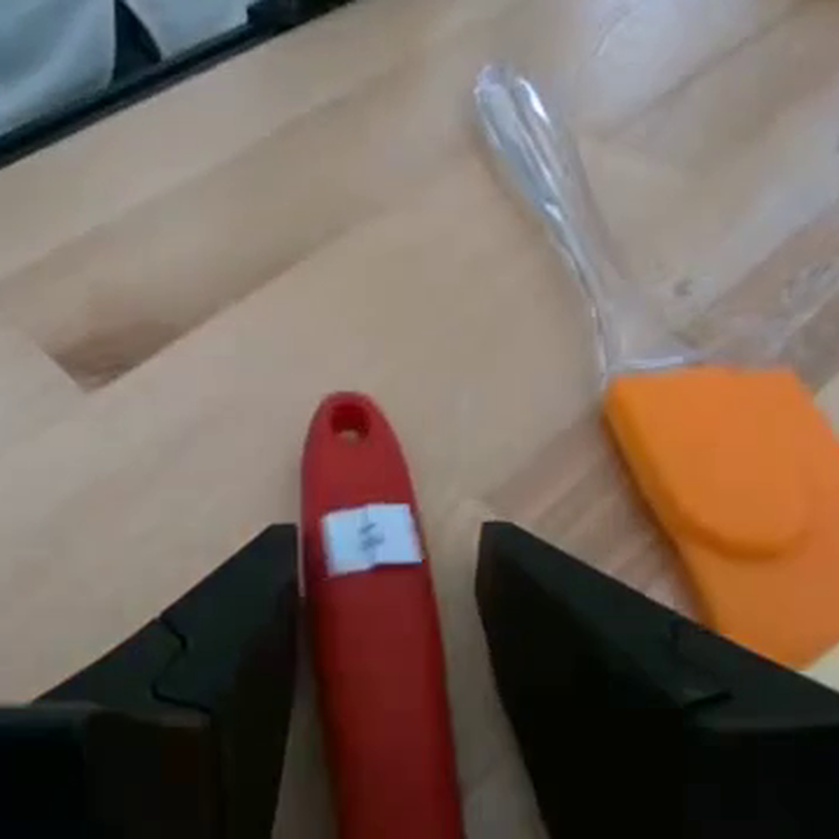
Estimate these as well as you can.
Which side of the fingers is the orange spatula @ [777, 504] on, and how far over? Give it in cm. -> right by 5.7 centimeters
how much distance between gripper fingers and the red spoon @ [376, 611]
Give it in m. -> 0.015 meters
